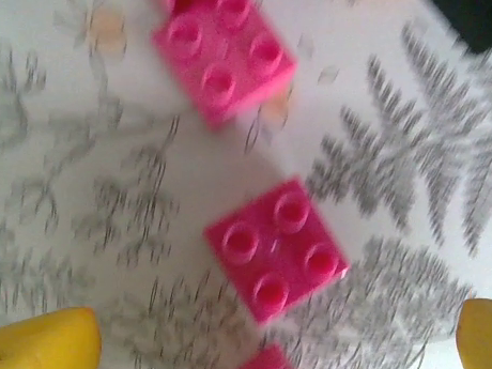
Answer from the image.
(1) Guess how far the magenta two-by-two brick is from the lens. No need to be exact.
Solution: 12 centimeters.
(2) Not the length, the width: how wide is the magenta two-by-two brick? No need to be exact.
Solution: 3 centimeters.
